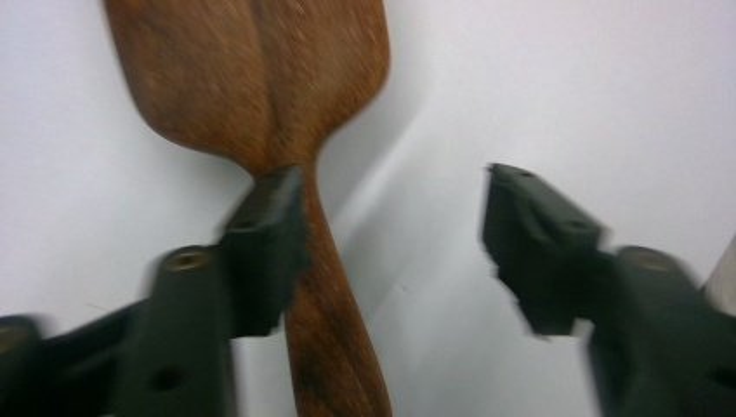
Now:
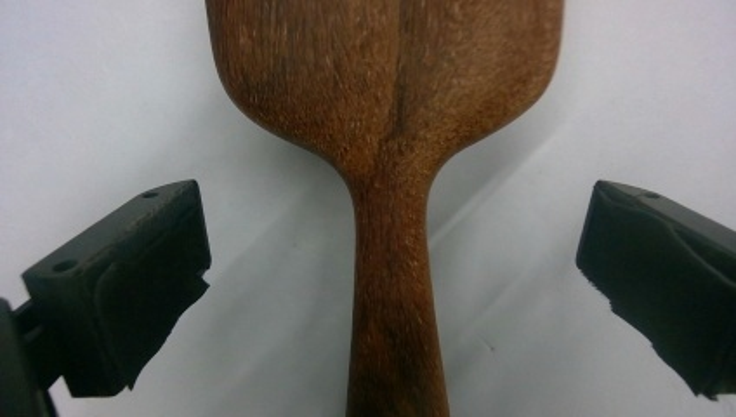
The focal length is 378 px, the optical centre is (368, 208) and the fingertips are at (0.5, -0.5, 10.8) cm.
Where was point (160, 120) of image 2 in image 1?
[100, 158]
